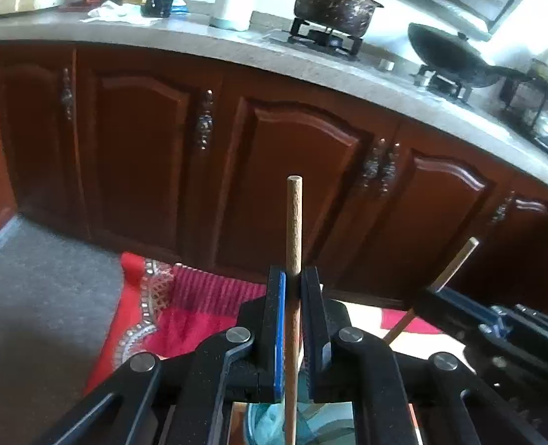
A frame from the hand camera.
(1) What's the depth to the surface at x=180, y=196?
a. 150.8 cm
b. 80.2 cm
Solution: b
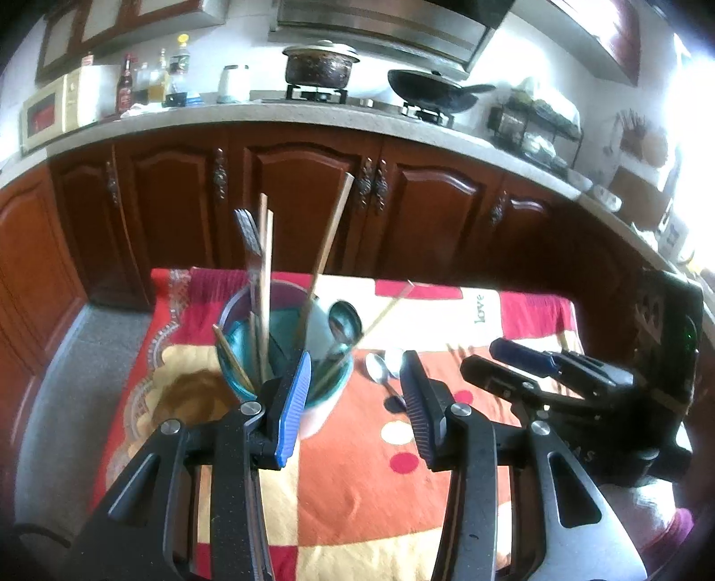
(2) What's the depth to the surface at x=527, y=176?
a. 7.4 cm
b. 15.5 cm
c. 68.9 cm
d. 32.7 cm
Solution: c
